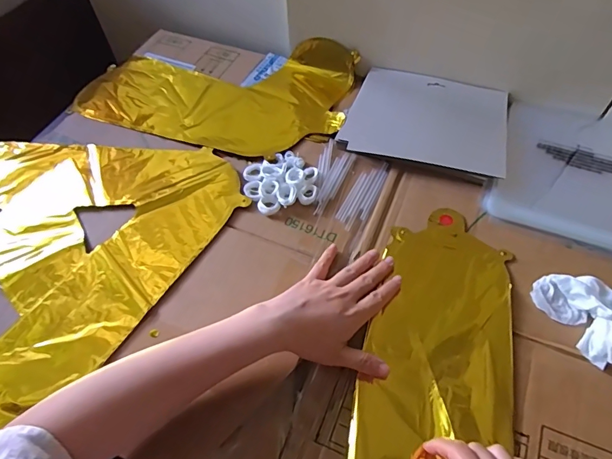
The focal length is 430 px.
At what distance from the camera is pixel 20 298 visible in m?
0.456

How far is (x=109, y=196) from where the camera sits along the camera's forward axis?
0.529m

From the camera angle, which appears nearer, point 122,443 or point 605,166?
point 122,443

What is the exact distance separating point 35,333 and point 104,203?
16.8 cm

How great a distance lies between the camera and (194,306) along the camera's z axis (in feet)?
1.489

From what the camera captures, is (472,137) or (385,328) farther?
(472,137)

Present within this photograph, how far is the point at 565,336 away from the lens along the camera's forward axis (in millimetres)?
423

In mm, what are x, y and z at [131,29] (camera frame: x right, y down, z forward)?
(-418, -478, 1014)

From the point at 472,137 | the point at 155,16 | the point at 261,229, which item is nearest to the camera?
the point at 261,229

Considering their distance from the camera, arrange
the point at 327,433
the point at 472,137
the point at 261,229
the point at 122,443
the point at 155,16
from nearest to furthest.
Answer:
the point at 122,443, the point at 327,433, the point at 261,229, the point at 472,137, the point at 155,16

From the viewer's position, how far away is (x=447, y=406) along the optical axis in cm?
39.2

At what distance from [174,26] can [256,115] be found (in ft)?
2.334

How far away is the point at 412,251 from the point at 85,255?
1.212 ft

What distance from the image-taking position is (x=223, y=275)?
47.3 cm

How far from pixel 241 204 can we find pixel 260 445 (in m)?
0.263

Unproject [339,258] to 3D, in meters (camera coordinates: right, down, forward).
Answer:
(0.037, 0.033, 0.478)

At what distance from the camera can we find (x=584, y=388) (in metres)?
0.397

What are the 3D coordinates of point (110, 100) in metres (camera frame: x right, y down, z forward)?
(-0.303, -0.200, 0.657)

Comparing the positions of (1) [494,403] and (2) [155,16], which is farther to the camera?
(2) [155,16]

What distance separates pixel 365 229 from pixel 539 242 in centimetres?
19.5

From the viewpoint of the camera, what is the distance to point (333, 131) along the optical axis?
0.589m

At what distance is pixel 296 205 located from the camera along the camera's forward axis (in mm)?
517

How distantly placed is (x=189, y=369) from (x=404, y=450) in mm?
200
